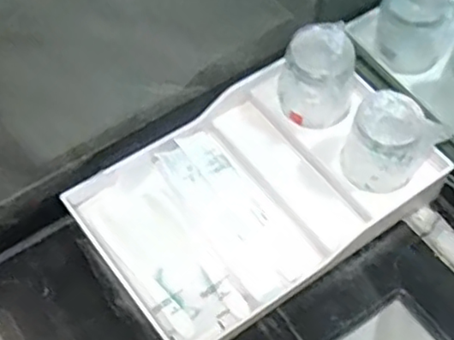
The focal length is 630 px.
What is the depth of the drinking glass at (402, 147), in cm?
61.5
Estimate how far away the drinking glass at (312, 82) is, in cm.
65.4
